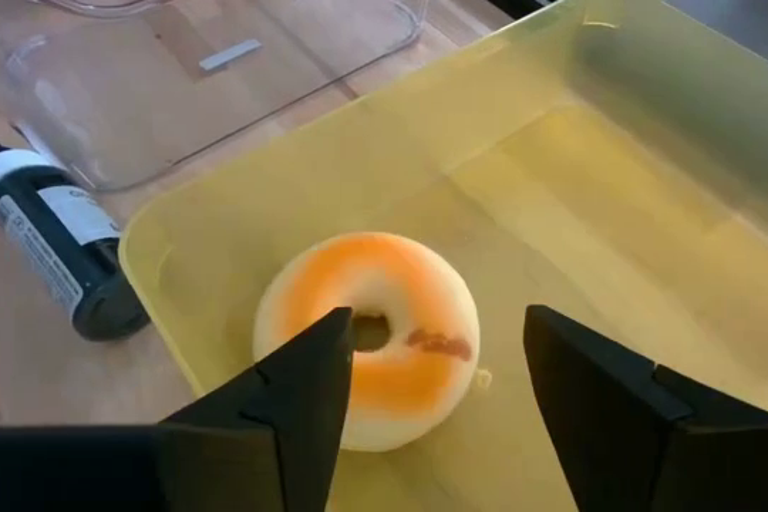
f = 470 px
How far is the small dark bottle at 50,241 in front of your fingers, counting only the gripper's forward direction? [centimeters] Round it.

7 cm

Up or down in my own frame, to aim at the orange donut at 367,337?

Down

Relative to my gripper, is the orange donut at 367,337 on the left or the right?

Left

Give the along-axis distance from the fingertip plane to the orange donut at 367,337. [centimeters] Round it.

6 cm

Which way should the end effector shift to line up with the small dark bottle at 50,241, left or right?

Left

